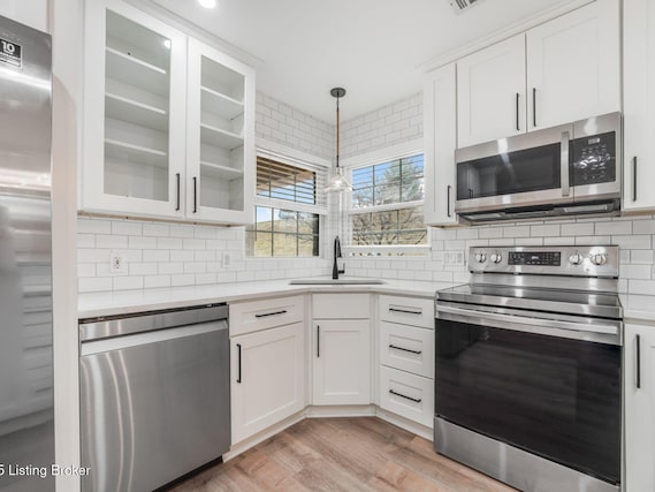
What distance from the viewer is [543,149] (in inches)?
69.3

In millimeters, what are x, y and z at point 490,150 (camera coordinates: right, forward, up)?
(1006, 1938, 587)

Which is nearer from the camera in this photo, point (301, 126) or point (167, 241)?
point (167, 241)

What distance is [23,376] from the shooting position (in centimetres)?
84

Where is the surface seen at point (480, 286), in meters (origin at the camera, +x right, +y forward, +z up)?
(1.04, 2.13, -0.27)

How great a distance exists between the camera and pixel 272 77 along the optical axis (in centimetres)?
250

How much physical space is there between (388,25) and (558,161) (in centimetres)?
128

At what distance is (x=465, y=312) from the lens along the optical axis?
5.64ft

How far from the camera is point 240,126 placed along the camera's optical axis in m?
2.27

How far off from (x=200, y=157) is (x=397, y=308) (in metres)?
1.63

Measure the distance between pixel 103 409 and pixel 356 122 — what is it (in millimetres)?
2977

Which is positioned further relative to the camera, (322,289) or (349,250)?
(349,250)

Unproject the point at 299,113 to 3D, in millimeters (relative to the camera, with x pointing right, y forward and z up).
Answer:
(-264, 3038, 1269)

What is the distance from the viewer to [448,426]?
1808 millimetres

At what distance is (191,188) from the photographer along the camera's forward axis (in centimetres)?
197

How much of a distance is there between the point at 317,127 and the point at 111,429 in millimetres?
2824

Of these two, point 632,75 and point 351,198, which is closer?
point 632,75

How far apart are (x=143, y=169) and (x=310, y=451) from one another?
6.35 ft

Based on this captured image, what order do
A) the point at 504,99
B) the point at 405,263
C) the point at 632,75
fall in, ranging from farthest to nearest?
the point at 405,263, the point at 504,99, the point at 632,75

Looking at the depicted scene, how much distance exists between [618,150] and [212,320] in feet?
7.35

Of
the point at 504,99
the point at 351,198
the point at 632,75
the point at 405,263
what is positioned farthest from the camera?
the point at 351,198

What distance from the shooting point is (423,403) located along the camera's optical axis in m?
1.99

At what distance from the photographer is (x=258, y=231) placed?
2.74m
